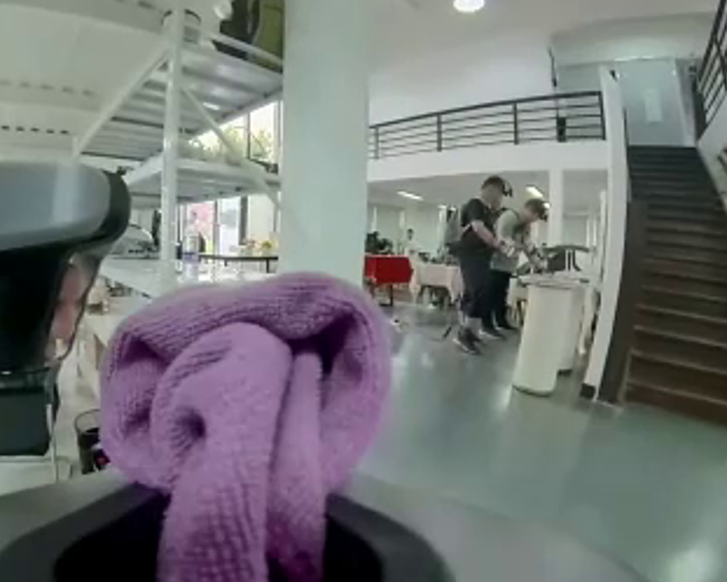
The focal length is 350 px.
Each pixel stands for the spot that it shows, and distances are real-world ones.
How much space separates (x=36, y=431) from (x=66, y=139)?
547.8cm

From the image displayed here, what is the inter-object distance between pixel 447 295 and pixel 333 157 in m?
4.77

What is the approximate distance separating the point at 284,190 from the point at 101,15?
204.5cm

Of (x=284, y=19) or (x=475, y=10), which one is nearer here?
(x=284, y=19)

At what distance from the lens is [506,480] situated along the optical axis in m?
1.45

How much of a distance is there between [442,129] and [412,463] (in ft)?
23.14

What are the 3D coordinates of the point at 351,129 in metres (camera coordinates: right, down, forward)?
(-0.019, -0.580, 1.240)

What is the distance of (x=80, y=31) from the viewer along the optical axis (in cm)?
181.8

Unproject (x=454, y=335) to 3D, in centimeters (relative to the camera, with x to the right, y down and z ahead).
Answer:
(101.9, 48.5, 408.6)

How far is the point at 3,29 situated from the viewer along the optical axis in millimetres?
1391

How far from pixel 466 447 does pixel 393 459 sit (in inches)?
15.88

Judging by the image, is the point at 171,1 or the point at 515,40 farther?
the point at 515,40

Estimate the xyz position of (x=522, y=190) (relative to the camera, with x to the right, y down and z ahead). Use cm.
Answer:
(330.2, -198.7, 731.5)

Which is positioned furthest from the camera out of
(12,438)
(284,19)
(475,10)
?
(475,10)

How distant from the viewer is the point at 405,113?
7.49 m

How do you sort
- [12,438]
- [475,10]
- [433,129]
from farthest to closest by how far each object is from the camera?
[433,129] > [475,10] > [12,438]

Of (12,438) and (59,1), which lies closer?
(12,438)

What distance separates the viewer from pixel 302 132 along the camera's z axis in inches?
47.21

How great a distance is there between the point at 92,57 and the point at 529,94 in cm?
684.7

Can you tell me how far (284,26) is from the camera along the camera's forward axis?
1.21 meters

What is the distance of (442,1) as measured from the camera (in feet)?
19.51

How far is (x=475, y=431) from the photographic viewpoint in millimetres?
1880

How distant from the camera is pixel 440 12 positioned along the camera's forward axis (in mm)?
6390
